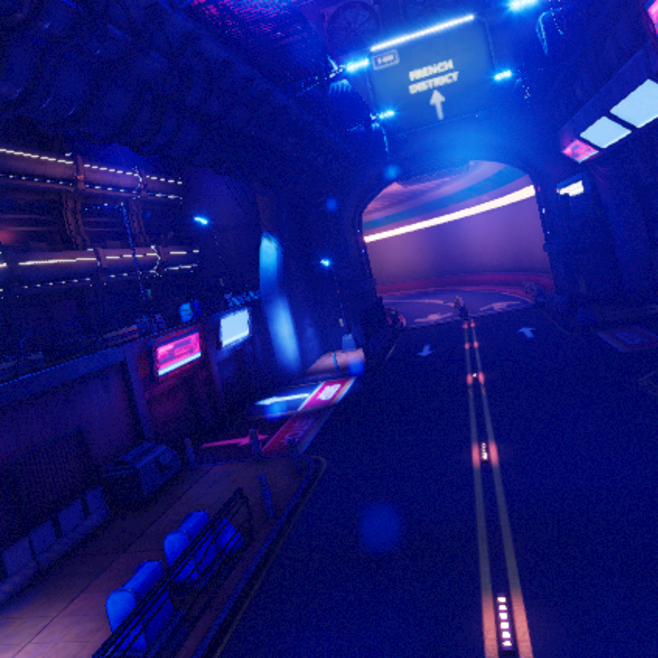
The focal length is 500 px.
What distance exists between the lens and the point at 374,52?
96.3ft

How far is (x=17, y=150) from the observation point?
2066cm

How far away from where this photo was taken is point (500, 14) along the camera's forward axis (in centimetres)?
2742

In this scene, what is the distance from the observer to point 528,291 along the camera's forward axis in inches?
1554

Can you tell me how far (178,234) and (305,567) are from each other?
27048mm

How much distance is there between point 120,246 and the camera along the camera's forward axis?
27648 mm

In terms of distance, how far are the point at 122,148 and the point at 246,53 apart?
17342mm

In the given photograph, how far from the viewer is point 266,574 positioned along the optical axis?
11.1 meters

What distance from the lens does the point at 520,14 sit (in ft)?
89.6

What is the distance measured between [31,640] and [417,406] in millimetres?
13005

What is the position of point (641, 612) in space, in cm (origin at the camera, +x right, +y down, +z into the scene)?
(467, 415, 781)

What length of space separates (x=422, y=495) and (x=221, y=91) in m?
12.2

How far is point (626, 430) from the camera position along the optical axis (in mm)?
13463

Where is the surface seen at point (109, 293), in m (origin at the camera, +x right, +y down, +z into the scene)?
(-11.55, -2.04, 26.61)

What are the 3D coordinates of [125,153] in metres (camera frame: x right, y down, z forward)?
(-12.03, -10.53, 28.83)

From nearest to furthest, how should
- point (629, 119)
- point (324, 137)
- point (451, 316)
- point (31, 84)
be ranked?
1. point (31, 84)
2. point (629, 119)
3. point (324, 137)
4. point (451, 316)

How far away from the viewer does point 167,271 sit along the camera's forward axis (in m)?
30.3

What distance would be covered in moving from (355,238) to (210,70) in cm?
2236

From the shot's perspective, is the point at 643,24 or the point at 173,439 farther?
the point at 173,439

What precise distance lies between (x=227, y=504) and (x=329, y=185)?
71.9 ft

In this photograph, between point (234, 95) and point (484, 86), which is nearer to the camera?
point (234, 95)

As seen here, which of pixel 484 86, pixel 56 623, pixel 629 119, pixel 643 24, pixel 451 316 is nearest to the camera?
pixel 56 623

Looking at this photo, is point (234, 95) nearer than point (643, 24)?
No
